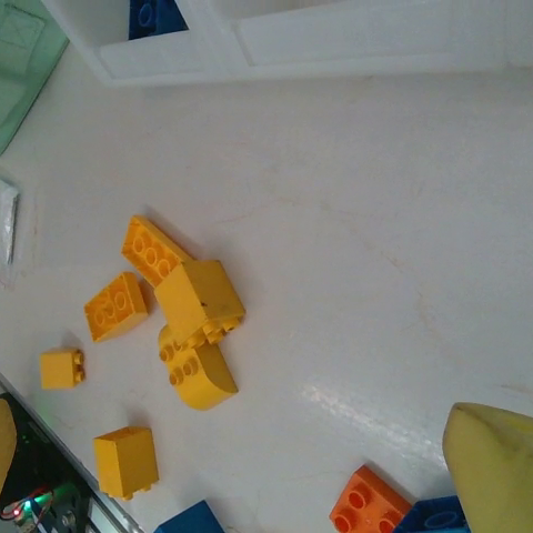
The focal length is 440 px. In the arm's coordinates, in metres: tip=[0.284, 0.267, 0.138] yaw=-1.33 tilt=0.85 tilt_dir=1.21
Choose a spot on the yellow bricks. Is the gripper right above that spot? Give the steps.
Yellow bricks: at (193, 317)
Spot straight below the gripper: (428, 340)
Gap right in the picture ≈ -0.114 m
Gap up in the picture ≈ 0.001 m
Picture right, in the arm's axes = (cos(yaw), sin(yaw)) = (cos(-1.33), sin(-1.33)) = (0.238, -0.971)
Picture up, in the arm's axes = (-sin(yaw), cos(yaw)) = (0.971, 0.238)
Move = gap right * picture right + gap up * picture up = -0.114 * (0.238, -0.971) + 0.001 * (0.971, 0.238) = (-0.026, 0.111) m
Target = tip + move = (0.284, 0.267) + (-0.026, 0.111) = (0.258, 0.378) m
Length of the move = sqrt((-0.026)^2 + 0.111^2) = 0.114 m
Lined up (within 0.02 m)? 0.114 >= 0.02, so no
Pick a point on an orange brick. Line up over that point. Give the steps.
Orange brick: at (370, 505)
Spot straight below the gripper: (428, 340)
Gap right in the picture ≈ -0.021 m
Gap up in the picture ≈ -0.077 m
Picture right, in the arm's axes = (cos(yaw), sin(yaw)) = (cos(-1.33), sin(-1.33)) = (0.238, -0.971)
Picture up, in the arm's axes = (-sin(yaw), cos(yaw)) = (0.971, 0.238)
Move = gap right * picture right + gap up * picture up = -0.021 * (0.238, -0.971) + (-0.077) * (0.971, 0.238) = (-0.080, 0.002) m
Target = tip + move = (0.284, 0.267) + (-0.080, 0.002) = (0.204, 0.269) m
Length of the move = sqrt((-0.080)^2 + 0.002^2) = 0.080 m
Lined up before the move (within 0.02 m)? 0.080 >= 0.02, so no
